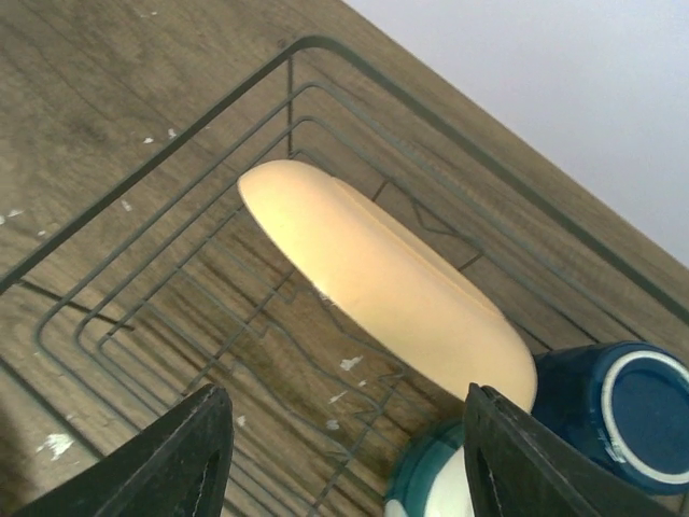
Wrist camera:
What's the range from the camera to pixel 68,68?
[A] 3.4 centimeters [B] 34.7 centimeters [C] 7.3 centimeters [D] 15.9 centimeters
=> [B] 34.7 centimeters
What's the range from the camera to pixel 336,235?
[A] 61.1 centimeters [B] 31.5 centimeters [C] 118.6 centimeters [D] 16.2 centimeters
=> [D] 16.2 centimeters
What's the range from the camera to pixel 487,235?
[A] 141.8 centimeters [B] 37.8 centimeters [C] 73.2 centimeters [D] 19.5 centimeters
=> [B] 37.8 centimeters
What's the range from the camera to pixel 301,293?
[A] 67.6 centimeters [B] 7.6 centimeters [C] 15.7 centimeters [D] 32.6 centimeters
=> [D] 32.6 centimeters
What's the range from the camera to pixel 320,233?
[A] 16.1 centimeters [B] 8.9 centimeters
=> [A] 16.1 centimeters
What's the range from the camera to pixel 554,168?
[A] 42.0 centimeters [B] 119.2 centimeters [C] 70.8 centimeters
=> [A] 42.0 centimeters
